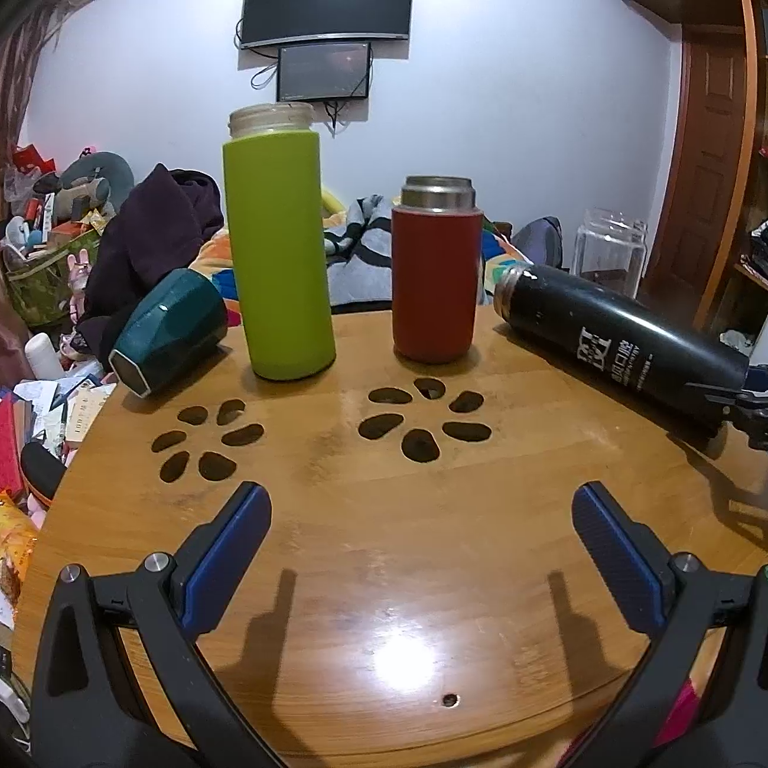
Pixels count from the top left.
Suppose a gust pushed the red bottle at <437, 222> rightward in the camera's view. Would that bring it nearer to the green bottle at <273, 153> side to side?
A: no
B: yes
A

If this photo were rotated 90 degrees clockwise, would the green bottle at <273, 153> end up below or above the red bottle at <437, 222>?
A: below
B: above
B

